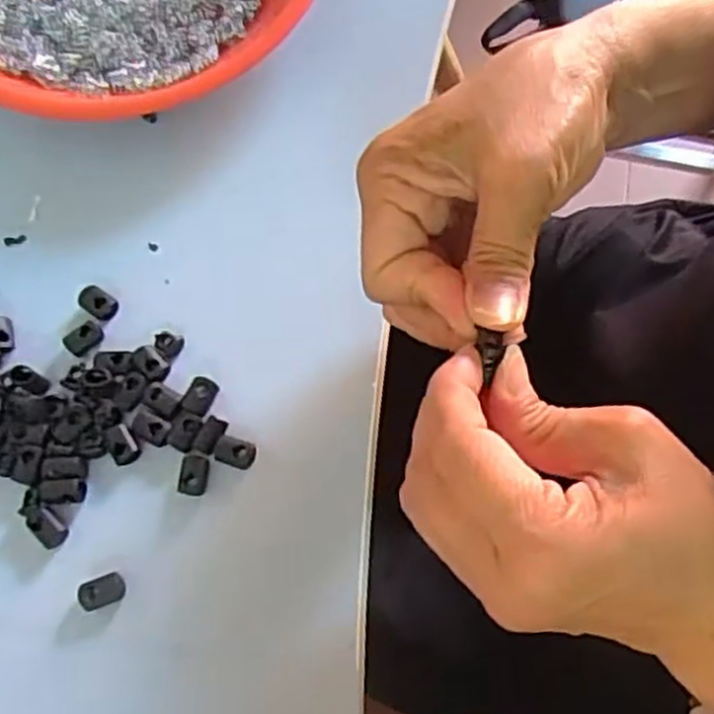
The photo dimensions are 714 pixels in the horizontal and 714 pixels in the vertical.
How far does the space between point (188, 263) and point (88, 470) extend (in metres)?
0.097

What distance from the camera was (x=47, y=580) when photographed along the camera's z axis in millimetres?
310

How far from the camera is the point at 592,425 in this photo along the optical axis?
0.786 feet

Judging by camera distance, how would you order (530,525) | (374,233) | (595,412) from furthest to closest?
1. (374,233)
2. (595,412)
3. (530,525)

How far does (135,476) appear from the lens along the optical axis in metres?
0.318

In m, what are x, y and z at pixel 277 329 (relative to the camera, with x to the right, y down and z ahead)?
(-0.032, -0.012, 0.339)

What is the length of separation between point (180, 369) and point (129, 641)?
4.14 inches

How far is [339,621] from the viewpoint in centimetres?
29.8

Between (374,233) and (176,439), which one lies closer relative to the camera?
(374,233)

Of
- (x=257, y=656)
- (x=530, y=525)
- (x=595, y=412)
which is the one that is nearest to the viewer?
(x=530, y=525)

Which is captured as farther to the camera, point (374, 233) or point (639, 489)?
point (374, 233)

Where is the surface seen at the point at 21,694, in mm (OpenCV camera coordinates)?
(-119, 121, 295)

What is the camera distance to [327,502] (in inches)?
12.47

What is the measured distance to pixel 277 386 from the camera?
0.328m

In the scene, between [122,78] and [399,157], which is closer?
[399,157]

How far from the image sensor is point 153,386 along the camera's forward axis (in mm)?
329

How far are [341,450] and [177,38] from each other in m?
0.210

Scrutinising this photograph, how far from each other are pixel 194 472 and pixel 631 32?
23.1 centimetres

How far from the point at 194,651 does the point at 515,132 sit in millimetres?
216

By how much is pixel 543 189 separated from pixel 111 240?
20.3cm

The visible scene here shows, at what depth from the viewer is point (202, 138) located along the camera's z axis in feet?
1.174

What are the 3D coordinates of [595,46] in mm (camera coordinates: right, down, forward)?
(82, -105, 259)

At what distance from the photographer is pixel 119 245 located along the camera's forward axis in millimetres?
358
